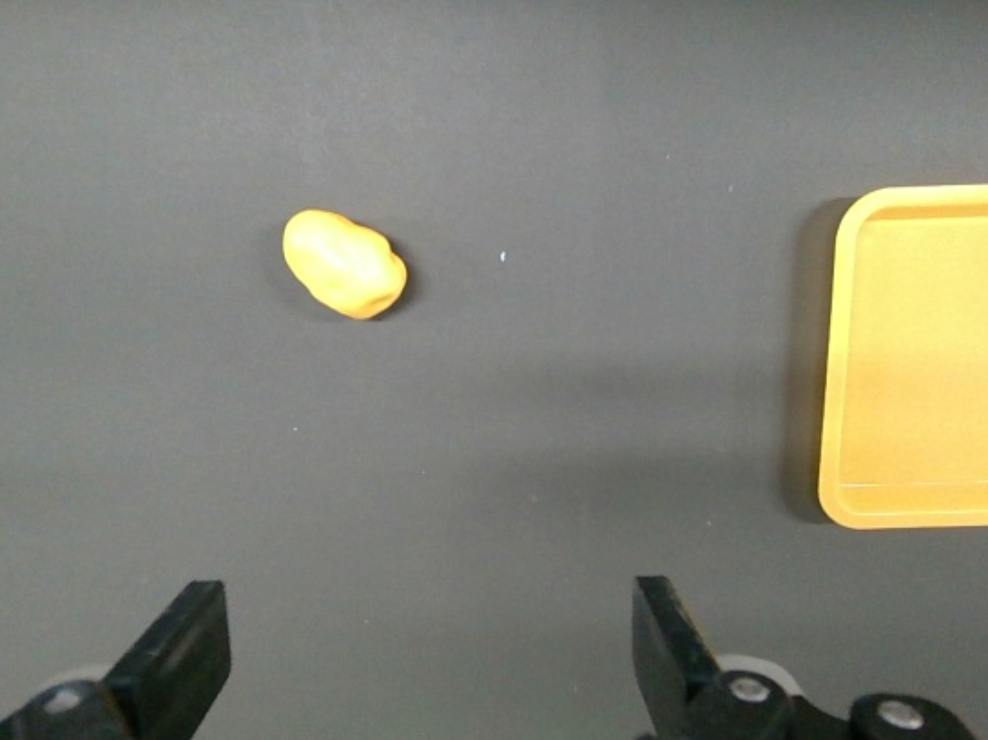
In a straight line, how far is the yellow potato near [345, 262] from the fingertips?
around 36.4 centimeters

